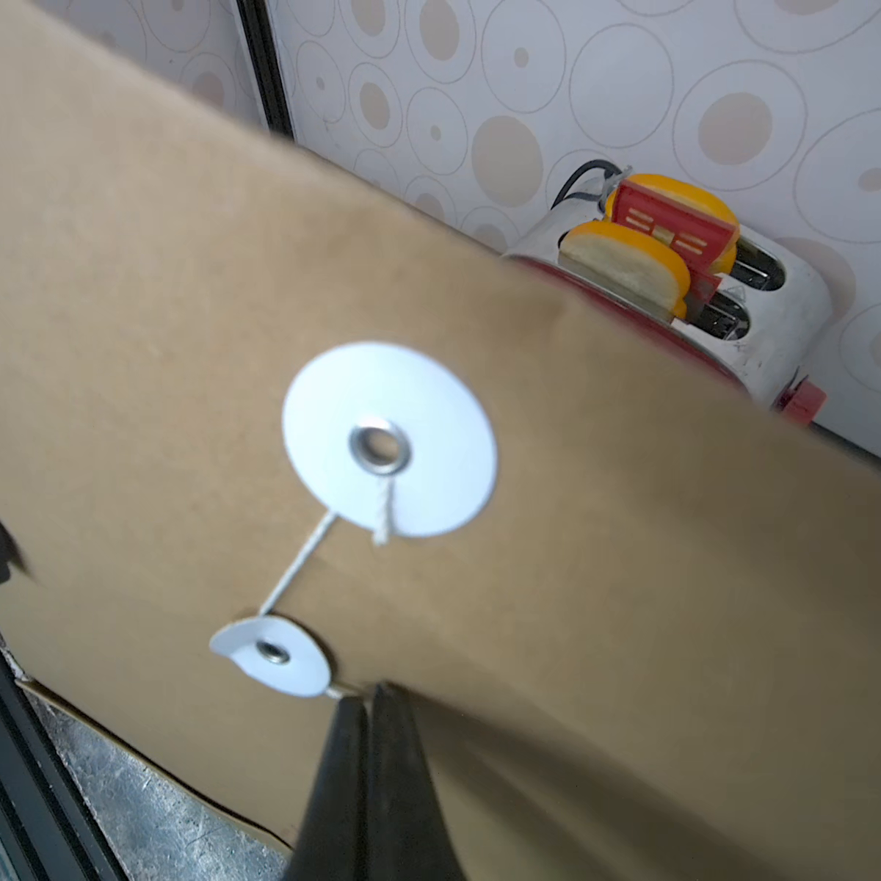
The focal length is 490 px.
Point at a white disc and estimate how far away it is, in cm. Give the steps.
Pixel: (269, 647)
Endpoints: (228, 625), (329, 682)
Span in the image = √((329 − 228)² + (682 − 625)²) = 116 px
Physical span ≈ 2.3 cm
Depth = focal length × physical span ÷ span in the image = 490 × 2.3 ÷ 116 = 9.7 cm
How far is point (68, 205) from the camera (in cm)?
6.1
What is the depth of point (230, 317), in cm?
6.0
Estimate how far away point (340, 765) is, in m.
0.074
